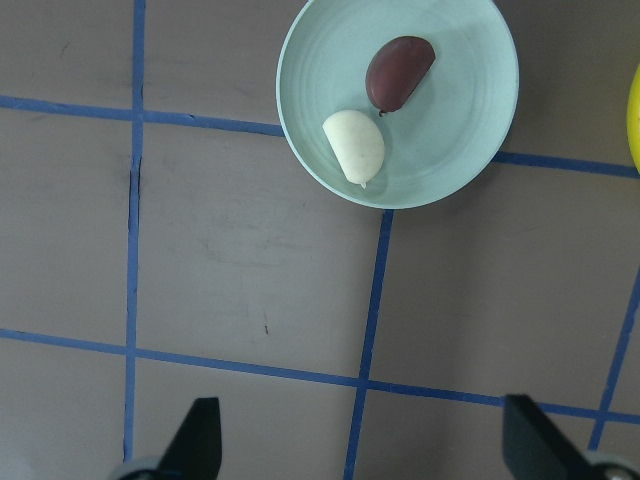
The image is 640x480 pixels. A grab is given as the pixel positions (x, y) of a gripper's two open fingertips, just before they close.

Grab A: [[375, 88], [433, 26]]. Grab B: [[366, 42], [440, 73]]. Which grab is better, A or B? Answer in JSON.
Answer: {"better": "B", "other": "finger_hits_object"}

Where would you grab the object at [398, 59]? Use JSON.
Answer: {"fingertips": [[362, 52], [423, 96]]}

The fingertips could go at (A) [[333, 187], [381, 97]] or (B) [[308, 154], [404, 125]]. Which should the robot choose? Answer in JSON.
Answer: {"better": "B", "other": "blocked"}

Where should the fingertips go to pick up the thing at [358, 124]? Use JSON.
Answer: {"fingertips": [[327, 101], [384, 184]]}

